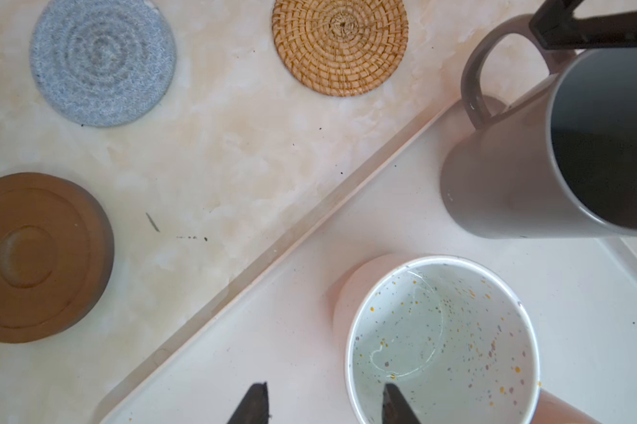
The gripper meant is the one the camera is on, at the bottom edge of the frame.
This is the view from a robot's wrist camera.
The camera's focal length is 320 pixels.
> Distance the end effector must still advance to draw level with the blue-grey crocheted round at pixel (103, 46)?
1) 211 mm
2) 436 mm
1
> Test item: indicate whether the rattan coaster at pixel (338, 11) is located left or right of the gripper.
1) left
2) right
2
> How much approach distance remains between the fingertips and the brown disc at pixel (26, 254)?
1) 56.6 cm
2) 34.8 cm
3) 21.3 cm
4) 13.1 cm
4
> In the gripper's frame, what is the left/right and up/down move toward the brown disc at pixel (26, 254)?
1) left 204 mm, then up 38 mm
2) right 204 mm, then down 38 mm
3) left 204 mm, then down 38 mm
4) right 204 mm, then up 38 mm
3
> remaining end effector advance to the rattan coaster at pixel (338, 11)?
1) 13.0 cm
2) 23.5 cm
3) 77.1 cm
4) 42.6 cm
2
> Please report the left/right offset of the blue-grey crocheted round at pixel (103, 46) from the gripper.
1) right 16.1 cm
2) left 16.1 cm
2
